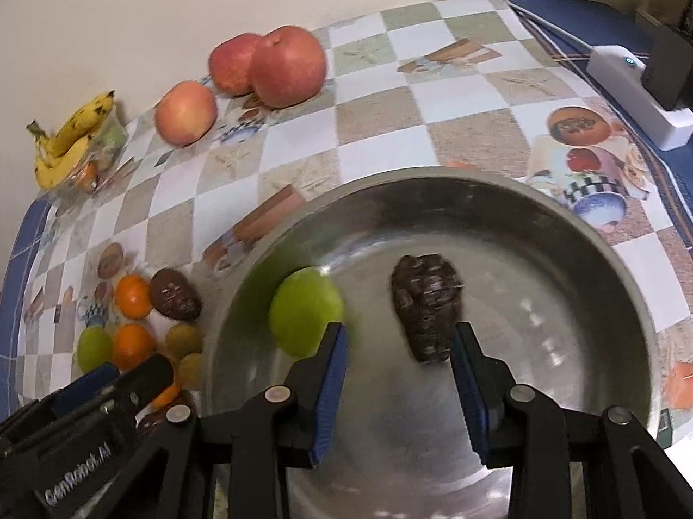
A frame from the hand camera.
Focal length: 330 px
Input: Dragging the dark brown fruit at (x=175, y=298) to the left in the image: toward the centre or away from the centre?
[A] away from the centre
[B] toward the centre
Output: A
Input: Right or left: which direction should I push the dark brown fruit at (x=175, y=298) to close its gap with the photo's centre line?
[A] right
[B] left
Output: A
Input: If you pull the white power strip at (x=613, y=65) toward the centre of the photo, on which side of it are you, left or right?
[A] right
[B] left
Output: B
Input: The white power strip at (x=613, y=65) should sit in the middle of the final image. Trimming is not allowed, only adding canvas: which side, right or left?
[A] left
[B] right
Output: B
